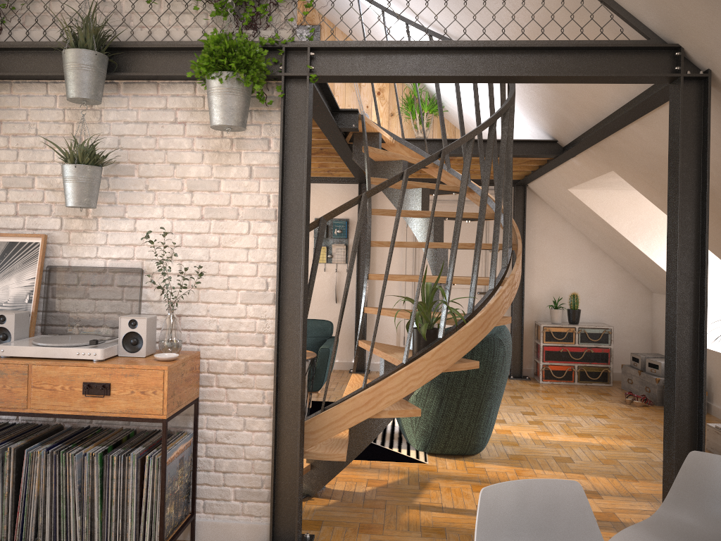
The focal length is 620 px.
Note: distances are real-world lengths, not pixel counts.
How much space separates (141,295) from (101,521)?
106cm

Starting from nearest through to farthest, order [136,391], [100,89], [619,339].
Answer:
[136,391] < [100,89] < [619,339]

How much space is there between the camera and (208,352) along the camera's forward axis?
10.5 ft

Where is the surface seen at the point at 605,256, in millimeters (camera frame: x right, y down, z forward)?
(3011, 157, 7655)

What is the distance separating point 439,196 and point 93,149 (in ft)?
17.2

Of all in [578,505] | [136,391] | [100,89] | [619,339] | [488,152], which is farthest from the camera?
[619,339]

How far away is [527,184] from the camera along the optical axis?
24.4 ft

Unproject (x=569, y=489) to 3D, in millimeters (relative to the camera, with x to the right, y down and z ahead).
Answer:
(577, 679, 1724)

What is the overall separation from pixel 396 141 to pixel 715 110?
2710mm

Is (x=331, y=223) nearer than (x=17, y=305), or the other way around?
(x=17, y=305)

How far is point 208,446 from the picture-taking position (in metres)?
3.19

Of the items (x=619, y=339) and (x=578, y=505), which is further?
(x=619, y=339)

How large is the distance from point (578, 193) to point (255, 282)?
4.37 meters

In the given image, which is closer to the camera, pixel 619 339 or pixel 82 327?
pixel 82 327

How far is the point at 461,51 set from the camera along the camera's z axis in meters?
3.08

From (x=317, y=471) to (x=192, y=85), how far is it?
233cm

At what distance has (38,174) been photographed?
10.8 feet

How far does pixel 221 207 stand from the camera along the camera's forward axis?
3201mm

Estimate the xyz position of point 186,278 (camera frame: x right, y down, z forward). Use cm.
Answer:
(-86, 17, 307)

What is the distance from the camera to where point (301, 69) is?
3.14 meters

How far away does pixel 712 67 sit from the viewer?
2.91 m

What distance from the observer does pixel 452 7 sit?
4592 mm

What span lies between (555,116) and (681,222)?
2149 millimetres
